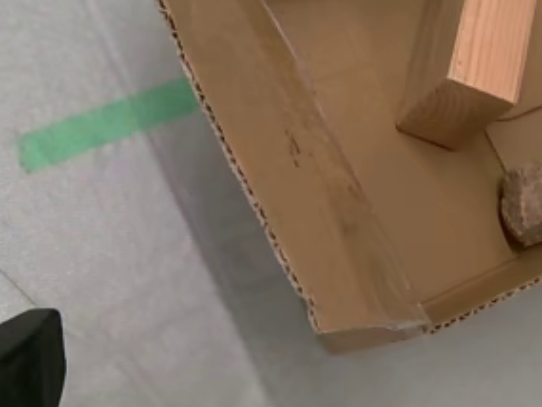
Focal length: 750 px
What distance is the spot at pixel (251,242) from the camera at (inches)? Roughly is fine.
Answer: 15 inches.
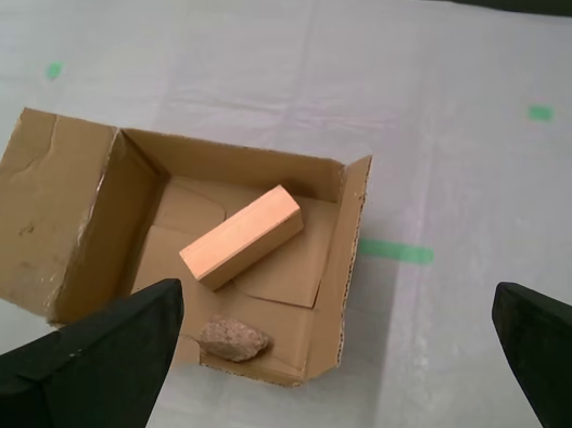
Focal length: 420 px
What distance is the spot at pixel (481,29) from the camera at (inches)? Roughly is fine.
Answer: 22 inches.
